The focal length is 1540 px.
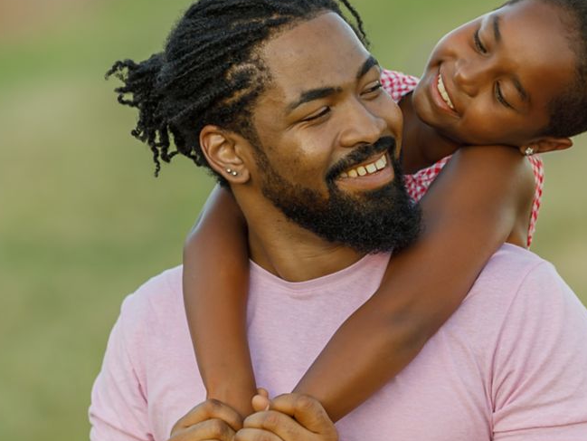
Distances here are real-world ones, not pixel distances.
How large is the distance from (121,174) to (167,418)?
35.5 ft

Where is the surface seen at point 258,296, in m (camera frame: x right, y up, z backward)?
(-0.07, -0.14, -2.93)

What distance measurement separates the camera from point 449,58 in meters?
3.59

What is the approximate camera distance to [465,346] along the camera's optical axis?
2.65 meters

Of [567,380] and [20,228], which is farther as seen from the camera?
[20,228]

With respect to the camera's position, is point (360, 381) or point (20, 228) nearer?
point (360, 381)

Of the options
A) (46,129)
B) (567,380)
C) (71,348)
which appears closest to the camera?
(567,380)

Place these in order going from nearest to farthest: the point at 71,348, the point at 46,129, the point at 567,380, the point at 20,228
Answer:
the point at 567,380 < the point at 71,348 < the point at 20,228 < the point at 46,129

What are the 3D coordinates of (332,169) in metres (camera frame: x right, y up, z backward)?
(0.07, 0.09, -2.78)

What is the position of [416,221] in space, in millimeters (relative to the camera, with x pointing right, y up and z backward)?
(228, -2, -2858)

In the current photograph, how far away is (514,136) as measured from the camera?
11.6 ft

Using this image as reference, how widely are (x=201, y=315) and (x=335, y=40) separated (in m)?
0.56

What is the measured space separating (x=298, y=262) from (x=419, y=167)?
810 millimetres

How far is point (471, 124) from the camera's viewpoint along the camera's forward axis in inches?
137

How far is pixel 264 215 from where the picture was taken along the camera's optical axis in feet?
9.67

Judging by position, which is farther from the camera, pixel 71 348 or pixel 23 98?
pixel 23 98

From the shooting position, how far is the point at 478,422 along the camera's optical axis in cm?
260

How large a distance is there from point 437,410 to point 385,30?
16363 millimetres

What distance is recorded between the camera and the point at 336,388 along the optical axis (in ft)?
8.52

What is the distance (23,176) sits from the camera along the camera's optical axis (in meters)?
13.5

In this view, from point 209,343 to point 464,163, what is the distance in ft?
2.62

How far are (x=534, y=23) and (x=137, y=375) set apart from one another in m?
1.26

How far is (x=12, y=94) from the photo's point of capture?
698 inches
